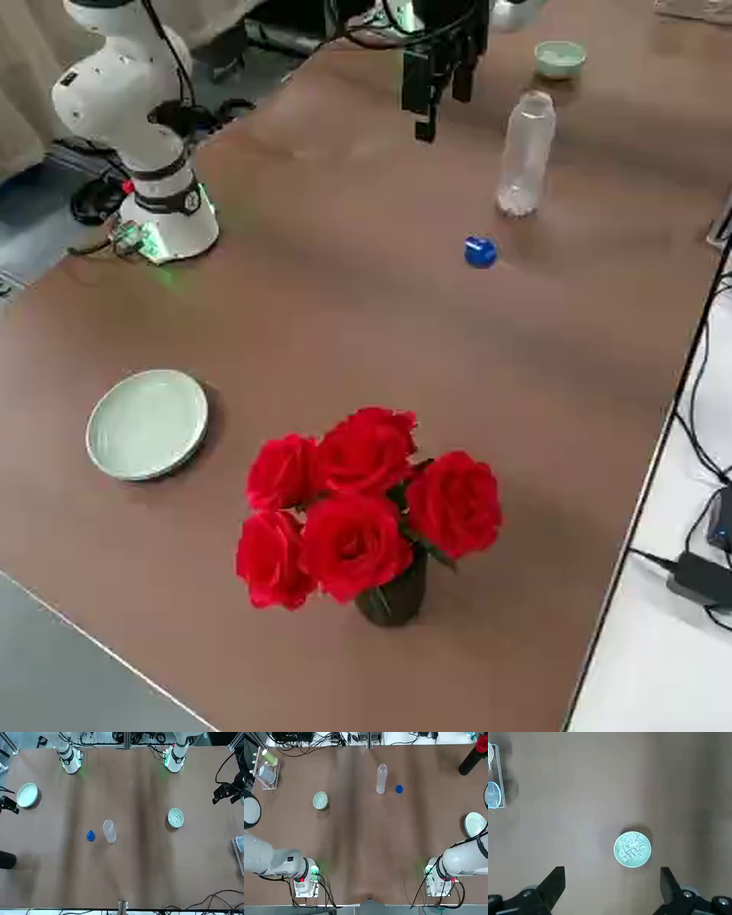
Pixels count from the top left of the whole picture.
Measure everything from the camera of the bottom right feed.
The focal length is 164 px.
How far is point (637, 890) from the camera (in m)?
0.664
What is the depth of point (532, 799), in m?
0.627
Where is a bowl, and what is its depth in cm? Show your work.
Location: (644, 858)
Endpoints: (613, 849), (651, 849)
Span in the image = 651 - 613 = 38 px
True span ≈ 13.8 cm
Depth = focal length * true span / span in the image = 164 * 13.8 / 38 = 59.6 cm
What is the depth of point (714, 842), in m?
0.642
